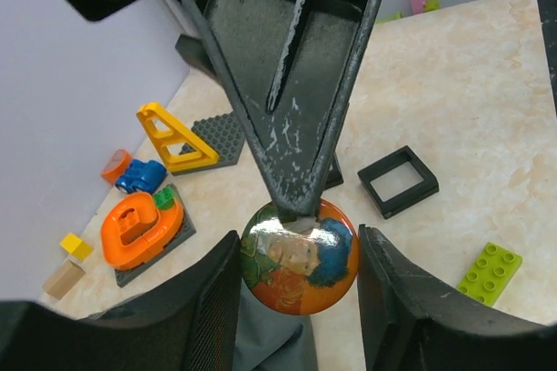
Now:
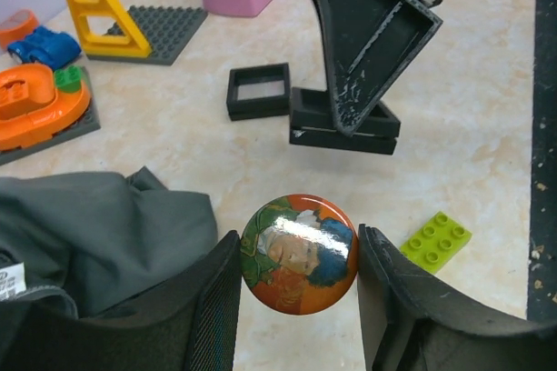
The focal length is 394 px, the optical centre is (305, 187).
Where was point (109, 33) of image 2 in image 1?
[183, 150]
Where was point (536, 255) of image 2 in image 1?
out of view
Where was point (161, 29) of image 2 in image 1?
[222, 135]
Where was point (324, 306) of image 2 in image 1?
moved
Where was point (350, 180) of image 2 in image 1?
[405, 230]
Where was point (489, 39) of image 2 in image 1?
[502, 64]
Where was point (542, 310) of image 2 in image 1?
out of view
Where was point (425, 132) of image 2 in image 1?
[462, 170]
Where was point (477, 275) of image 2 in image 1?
[536, 293]
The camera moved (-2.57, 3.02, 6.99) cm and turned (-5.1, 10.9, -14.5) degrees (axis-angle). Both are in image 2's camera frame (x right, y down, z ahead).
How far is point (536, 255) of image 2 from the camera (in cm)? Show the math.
Same point in image 1: out of view, so can't triangulate
Depth by eye: about 31.6 cm
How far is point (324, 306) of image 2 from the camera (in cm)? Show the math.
Same point in image 1: it moved, so can't triangulate
Depth by eye: about 13.9 cm
